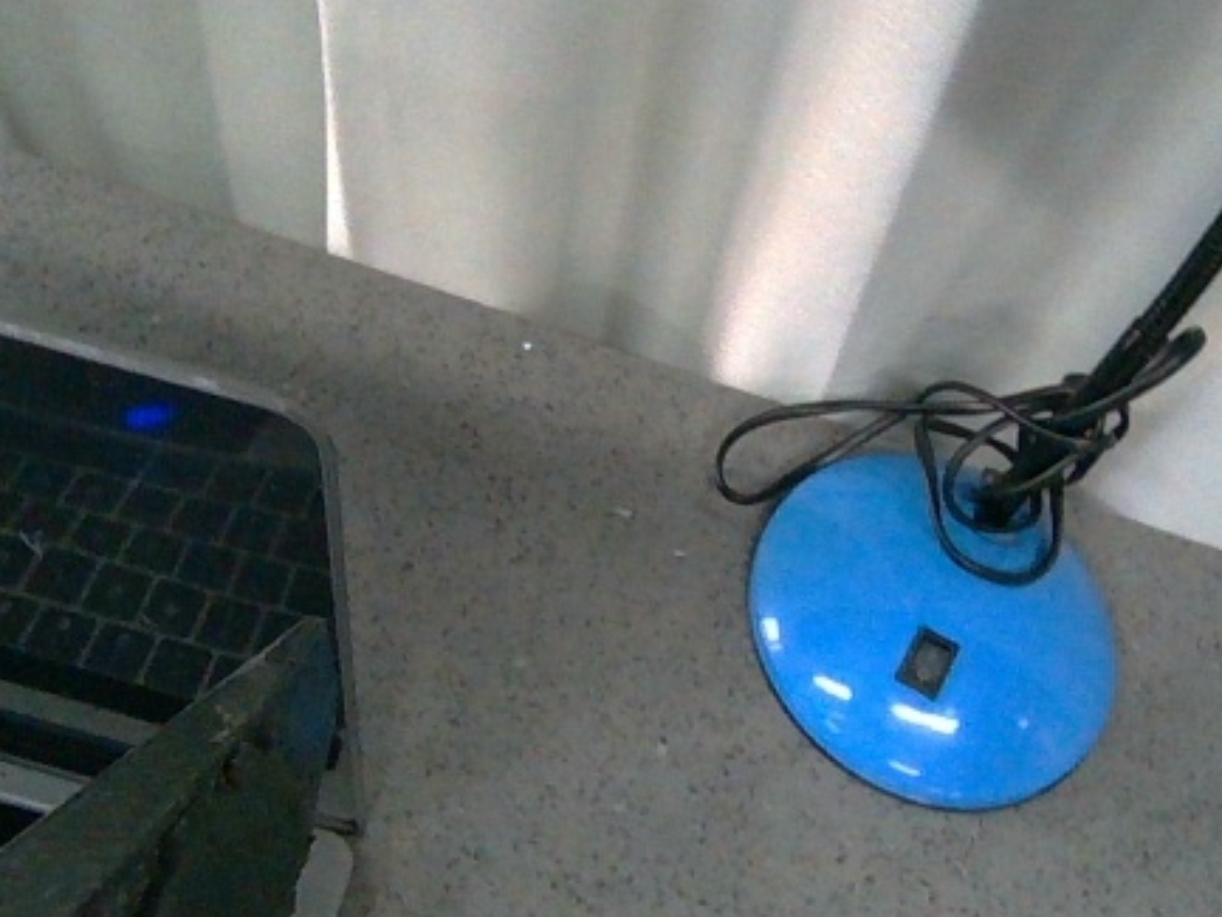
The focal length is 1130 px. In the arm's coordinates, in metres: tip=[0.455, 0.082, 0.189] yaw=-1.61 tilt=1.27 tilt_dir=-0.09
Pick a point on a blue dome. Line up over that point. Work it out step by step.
Blue dome: at (929, 664)
Where the gripper would land: below the image
Offset right in the image ≈ 0.115 m
Offset up in the image ≈ 0.139 m
Image right, in the arm's axes = (cos(yaw), sin(yaw)) = (cos(-1.61), sin(-1.61)) = (-0.039, -0.999)
Image up, in the arm's axes = (-sin(yaw), cos(yaw)) = (0.999, -0.039)
Move = offset right * image right + offset up * image up = 0.115 * (-0.039, -0.999) + 0.139 * (0.999, -0.039) = (0.134, -0.120) m
New position = tip + move = (0.455, 0.082) + (0.134, -0.120) = (0.589, -0.038) m
Length of the move = sqrt(0.134^2 + (-0.120)^2) = 0.180 m
Lined up before moving (within 0.02 m)? 0.180 >= 0.02, so no
